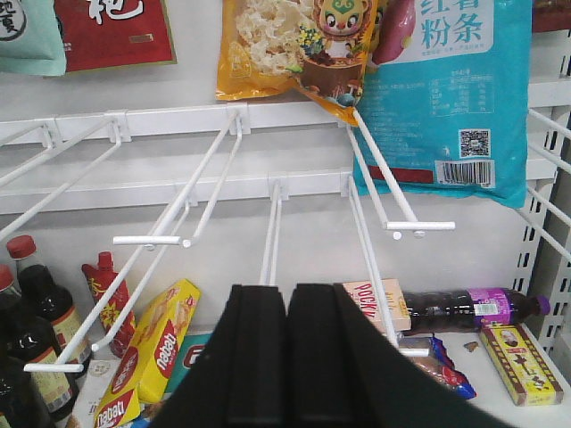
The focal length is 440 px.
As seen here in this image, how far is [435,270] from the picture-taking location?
2.260 ft

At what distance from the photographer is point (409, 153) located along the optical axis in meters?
0.481

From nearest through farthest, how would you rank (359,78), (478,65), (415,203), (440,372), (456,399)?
(456,399)
(478,65)
(359,78)
(440,372)
(415,203)

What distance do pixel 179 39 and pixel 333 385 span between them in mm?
506

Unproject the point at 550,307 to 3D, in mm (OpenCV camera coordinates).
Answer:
(403, 162, 679)

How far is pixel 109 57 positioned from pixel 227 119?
14.5cm

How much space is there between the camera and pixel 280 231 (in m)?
0.650

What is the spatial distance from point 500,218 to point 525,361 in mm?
201

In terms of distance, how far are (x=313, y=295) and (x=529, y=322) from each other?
0.719 metres

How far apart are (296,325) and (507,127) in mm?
399

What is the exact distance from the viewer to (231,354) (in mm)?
88

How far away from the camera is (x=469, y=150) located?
1.467 ft

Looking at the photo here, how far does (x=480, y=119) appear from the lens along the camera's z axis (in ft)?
1.413

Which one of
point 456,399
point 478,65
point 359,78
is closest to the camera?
point 456,399

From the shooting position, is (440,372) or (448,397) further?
(440,372)

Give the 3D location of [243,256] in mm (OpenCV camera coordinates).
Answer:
(-70, 84, 669)

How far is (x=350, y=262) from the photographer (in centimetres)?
67.7

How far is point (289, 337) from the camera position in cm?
9.6

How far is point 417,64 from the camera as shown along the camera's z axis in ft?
1.410

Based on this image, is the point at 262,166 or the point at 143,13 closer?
the point at 143,13

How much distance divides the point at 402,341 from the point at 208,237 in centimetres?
32.1

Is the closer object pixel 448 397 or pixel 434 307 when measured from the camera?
pixel 448 397

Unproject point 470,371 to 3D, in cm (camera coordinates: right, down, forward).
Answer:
(25.8, 24.1, 62.6)
